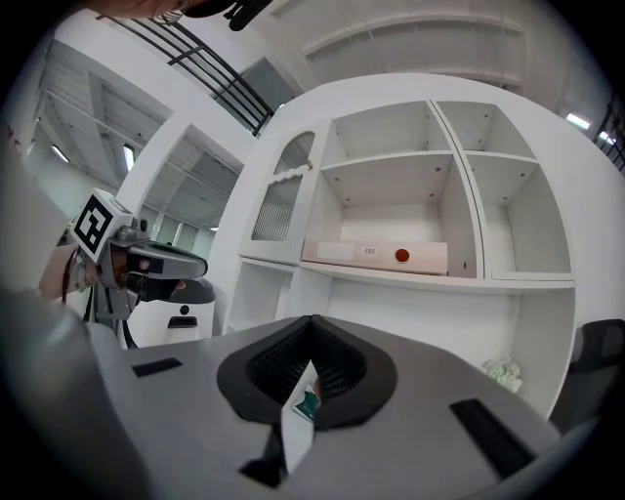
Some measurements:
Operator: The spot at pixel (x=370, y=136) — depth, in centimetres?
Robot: Maybe 52.9 centimetres.
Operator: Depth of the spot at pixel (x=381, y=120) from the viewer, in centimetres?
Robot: The camera is 44.5 centimetres from the spot at pixel (x=381, y=120).
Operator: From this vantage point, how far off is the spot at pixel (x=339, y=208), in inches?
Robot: It's roughly 22.5 inches from the lens.
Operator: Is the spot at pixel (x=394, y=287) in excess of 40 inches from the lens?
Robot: No.
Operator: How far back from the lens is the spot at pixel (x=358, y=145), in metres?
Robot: It's roughly 0.588 metres from the lens.
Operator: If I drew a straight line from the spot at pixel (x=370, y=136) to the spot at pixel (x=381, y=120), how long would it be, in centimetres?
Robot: Around 8.7 centimetres.
